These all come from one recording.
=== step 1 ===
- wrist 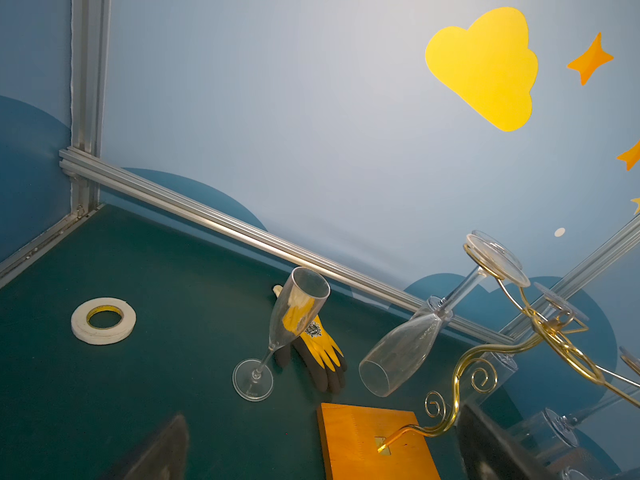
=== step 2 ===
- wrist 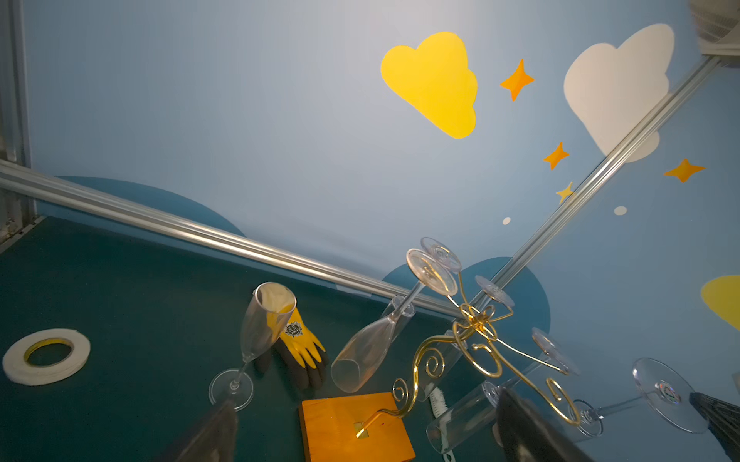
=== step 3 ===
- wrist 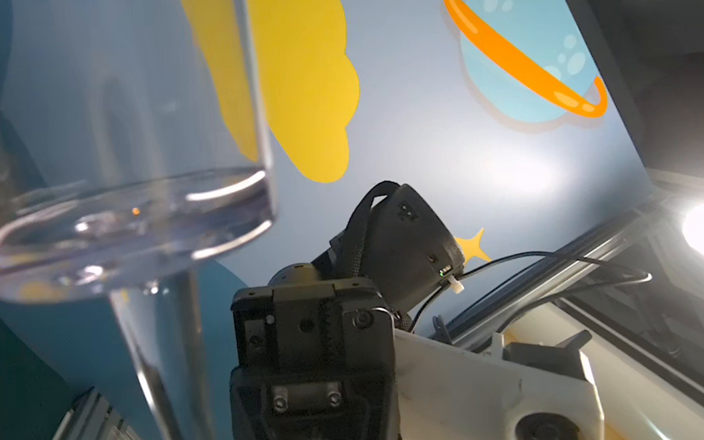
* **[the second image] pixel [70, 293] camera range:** 16 inches.
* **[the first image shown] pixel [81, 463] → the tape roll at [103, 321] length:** 7 inches.
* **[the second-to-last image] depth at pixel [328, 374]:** 21 inches.
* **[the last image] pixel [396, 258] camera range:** 10 inches.
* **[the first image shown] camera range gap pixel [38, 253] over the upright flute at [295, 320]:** 3 inches.
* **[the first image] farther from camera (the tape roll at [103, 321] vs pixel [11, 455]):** The tape roll at [103, 321].
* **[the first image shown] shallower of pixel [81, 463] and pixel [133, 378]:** Pixel [81, 463].
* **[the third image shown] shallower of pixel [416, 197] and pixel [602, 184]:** Pixel [416, 197].
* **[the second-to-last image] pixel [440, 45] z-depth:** 19 inches.
